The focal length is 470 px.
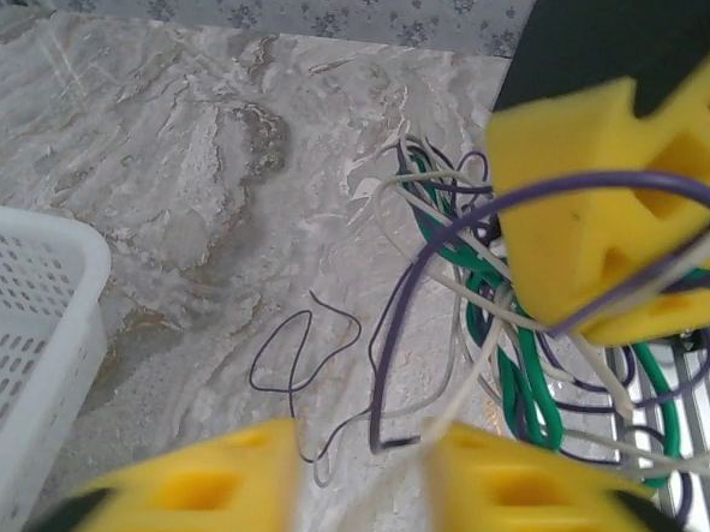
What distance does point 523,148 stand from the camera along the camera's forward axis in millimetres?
74

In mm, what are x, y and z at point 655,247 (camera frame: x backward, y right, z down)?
(-68, 44, -3)

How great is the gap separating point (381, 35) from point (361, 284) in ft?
1.309

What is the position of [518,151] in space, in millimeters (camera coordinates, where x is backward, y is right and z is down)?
(-75, 26, -18)

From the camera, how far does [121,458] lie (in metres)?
0.311

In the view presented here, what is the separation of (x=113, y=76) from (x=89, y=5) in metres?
0.220

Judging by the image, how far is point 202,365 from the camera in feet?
1.135

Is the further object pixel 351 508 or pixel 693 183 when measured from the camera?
pixel 351 508

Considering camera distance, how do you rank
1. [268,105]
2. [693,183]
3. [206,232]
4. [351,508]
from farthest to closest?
[268,105]
[206,232]
[351,508]
[693,183]

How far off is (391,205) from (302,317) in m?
0.135

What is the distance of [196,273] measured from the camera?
38.7 centimetres

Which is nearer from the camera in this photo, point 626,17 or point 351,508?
point 626,17

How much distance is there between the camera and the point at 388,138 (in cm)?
47.4

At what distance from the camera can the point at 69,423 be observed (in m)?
0.305

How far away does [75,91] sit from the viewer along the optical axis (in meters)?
0.505

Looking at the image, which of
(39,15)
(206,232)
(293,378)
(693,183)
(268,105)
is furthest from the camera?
(39,15)

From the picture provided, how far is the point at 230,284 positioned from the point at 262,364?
76mm

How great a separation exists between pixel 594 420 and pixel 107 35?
648 millimetres

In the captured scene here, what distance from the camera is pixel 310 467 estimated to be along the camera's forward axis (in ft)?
1.017

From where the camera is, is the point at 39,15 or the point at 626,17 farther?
the point at 39,15

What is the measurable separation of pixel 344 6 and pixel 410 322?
445 millimetres

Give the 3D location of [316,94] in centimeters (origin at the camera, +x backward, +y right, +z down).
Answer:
(-50.9, -4.2, -18.6)

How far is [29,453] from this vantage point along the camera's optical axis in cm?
22.1
